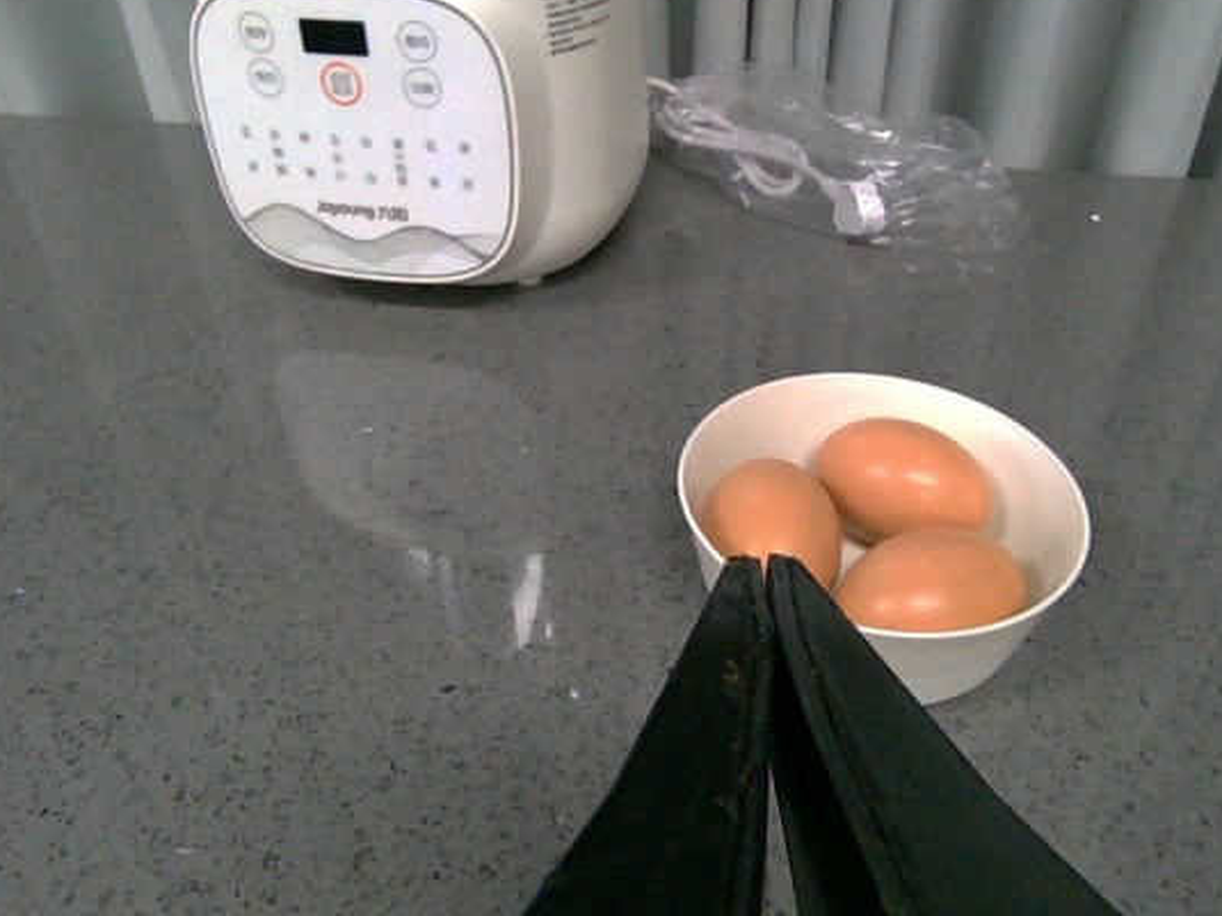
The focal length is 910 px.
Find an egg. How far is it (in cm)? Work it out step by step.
Location: (768, 505)
Edges: (709, 494), (839, 535)
Size in pixels = √((839 − 709)² + (535 − 494)²) = 136 px
Physical size ≈ 4.0 cm
Depth = focal length × physical size ÷ size in pixels = 910 × 4.0 ÷ 136 = 26.8 cm
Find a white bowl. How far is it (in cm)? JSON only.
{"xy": [780, 419], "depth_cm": 30.8}
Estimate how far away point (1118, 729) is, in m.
0.250
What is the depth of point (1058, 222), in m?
0.565
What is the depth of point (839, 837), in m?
0.063
